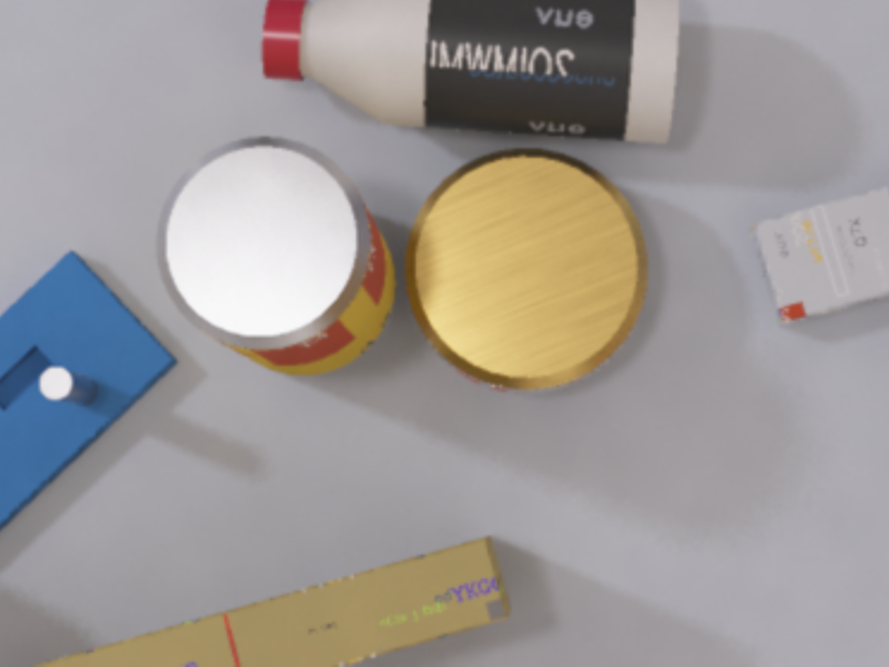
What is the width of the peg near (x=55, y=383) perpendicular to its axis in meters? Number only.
0.010

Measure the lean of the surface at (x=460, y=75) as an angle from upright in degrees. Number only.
59

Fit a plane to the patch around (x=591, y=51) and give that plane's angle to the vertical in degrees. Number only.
82

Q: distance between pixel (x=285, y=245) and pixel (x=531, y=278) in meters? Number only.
0.115

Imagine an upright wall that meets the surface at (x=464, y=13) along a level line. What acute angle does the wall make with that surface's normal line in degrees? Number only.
14

